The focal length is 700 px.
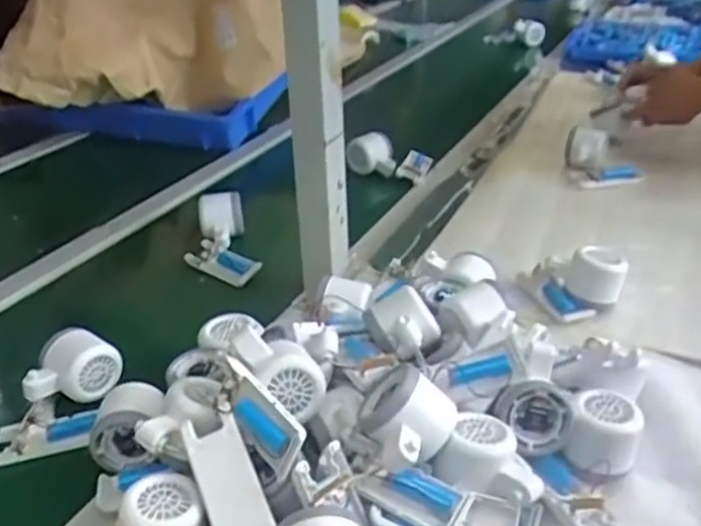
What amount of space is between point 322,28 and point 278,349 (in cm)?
29.8

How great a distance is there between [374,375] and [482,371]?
0.283 feet

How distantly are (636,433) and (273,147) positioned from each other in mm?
816

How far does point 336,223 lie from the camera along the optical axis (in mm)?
777

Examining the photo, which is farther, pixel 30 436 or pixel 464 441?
pixel 30 436

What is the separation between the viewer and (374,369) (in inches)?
21.75

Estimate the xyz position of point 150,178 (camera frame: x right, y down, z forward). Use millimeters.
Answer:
(-348, -147, 1227)

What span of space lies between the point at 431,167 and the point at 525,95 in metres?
0.478

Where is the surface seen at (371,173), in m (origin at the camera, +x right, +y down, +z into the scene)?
(0.034, -0.145, 1.138)

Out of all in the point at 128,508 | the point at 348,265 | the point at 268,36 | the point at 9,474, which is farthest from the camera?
the point at 268,36

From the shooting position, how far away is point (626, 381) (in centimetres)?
56.3

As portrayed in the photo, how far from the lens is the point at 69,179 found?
1197 mm

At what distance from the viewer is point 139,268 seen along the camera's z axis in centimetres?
123.6

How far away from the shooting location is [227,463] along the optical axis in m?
0.487

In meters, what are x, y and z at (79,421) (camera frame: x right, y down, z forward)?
(-0.237, 0.139, 0.617)

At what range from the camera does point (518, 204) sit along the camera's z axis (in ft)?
3.306

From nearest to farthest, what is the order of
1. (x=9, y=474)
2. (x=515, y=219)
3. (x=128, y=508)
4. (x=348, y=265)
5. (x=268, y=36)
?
(x=128, y=508) → (x=9, y=474) → (x=348, y=265) → (x=515, y=219) → (x=268, y=36)

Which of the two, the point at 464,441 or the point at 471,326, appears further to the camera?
the point at 471,326

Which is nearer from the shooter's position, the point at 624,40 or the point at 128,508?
the point at 128,508

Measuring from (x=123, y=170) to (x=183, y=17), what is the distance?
0.914ft

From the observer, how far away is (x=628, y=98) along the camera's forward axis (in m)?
1.139

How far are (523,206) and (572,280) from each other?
28.2 centimetres

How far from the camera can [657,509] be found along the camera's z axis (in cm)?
52.8
